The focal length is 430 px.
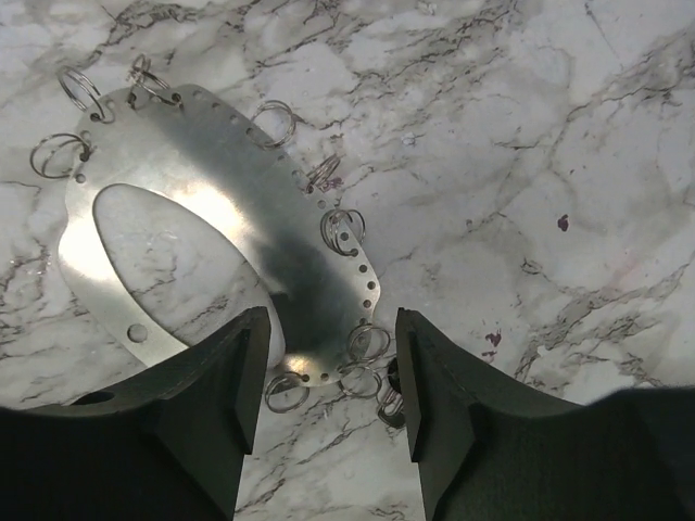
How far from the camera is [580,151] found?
9.70 inches

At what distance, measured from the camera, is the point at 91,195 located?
193 millimetres

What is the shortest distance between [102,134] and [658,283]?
325 mm

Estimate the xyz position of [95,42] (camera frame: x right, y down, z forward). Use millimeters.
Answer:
(-115, -100, 189)

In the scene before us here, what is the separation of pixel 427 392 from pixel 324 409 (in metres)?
0.130

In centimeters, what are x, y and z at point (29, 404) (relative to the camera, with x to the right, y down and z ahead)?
(-14.8, 6.4, 19.4)

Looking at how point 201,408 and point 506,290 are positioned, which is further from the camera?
point 506,290

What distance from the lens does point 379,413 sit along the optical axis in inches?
9.14

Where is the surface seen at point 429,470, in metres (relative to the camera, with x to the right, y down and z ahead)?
(0.020, 0.051, 0.106)

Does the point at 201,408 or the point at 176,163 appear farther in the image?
the point at 176,163

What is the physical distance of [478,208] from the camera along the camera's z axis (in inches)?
9.26

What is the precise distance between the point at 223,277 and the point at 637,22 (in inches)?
10.96

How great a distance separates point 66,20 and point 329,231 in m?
0.150

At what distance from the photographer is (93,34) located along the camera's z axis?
188 mm

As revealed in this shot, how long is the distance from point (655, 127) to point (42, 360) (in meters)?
0.357

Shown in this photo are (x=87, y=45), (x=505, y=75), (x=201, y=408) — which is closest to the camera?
(x=201, y=408)

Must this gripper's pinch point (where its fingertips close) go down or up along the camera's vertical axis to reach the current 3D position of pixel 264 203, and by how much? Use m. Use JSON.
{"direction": "up", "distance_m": 0.049}

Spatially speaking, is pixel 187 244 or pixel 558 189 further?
pixel 558 189

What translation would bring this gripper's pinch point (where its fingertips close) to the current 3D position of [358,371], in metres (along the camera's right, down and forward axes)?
(0.011, 0.038, 0.079)

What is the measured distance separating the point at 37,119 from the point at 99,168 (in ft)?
0.104

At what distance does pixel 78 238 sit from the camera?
0.193 m

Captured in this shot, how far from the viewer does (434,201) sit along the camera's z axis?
229mm

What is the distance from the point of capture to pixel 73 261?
0.193 meters

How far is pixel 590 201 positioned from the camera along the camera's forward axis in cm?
25.1

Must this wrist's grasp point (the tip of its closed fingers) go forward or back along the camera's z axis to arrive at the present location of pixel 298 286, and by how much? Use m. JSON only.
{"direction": "forward", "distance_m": 0.068}

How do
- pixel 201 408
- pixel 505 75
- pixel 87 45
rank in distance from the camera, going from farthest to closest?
pixel 505 75 > pixel 87 45 > pixel 201 408

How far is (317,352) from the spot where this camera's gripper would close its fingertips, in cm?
7.8
